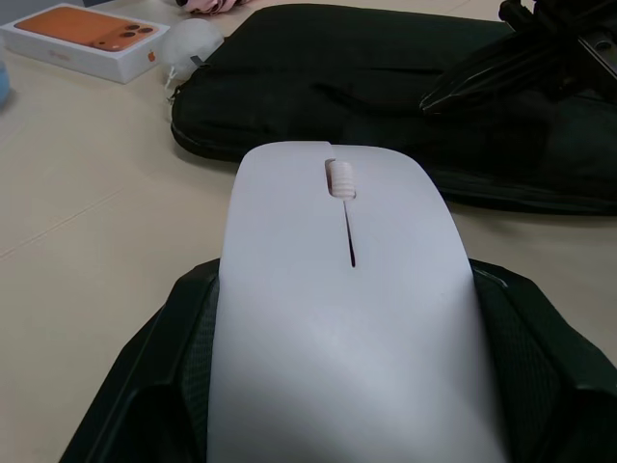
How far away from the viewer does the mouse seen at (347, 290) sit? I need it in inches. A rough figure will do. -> 3 in
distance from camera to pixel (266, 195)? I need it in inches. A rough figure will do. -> 4 in
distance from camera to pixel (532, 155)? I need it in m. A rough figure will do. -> 0.23 m
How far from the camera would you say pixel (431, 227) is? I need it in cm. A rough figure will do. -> 9 cm
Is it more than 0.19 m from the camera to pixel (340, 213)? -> no
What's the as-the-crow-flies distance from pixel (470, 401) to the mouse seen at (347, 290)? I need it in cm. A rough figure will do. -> 3 cm
